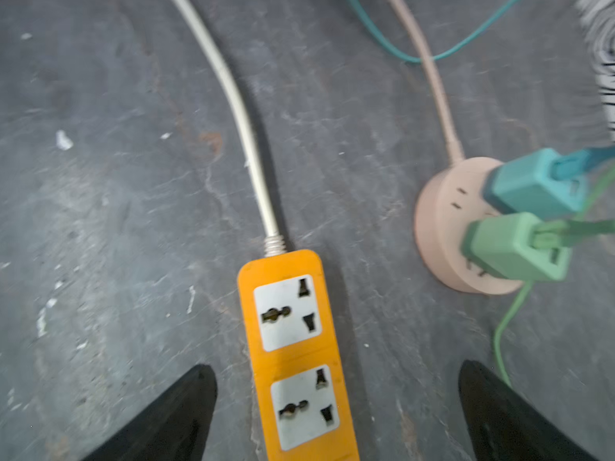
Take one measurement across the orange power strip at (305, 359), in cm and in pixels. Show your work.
Real span ≈ 4.9 cm
Edges: (253, 369), (339, 353)
Span in pixels = sqrt((339 - 253)^2 + (369 - 353)^2) = 87 px
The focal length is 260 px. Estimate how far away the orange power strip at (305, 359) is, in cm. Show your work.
Distance from the camera = focal length * real span / span in pixels = 260 * 4.9 / 87 = 14.6 cm
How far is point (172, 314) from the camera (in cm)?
16.1
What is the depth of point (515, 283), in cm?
20.1
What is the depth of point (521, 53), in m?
0.281
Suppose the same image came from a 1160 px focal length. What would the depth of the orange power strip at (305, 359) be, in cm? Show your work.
Distance from the camera = focal length * real span / span in pixels = 1160 * 4.9 / 87 = 65.3 cm
